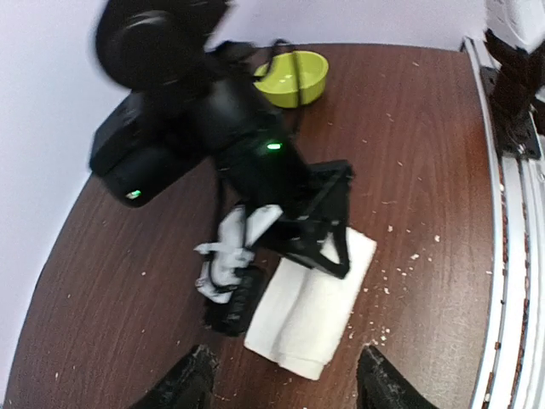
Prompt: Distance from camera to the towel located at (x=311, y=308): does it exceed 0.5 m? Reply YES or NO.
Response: NO

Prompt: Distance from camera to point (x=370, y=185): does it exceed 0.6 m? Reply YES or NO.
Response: NO

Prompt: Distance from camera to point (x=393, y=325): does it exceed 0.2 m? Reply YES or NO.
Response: YES

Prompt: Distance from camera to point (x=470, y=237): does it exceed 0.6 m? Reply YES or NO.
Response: NO

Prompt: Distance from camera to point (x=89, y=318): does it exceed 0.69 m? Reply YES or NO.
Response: NO

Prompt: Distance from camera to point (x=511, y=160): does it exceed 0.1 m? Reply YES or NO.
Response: YES

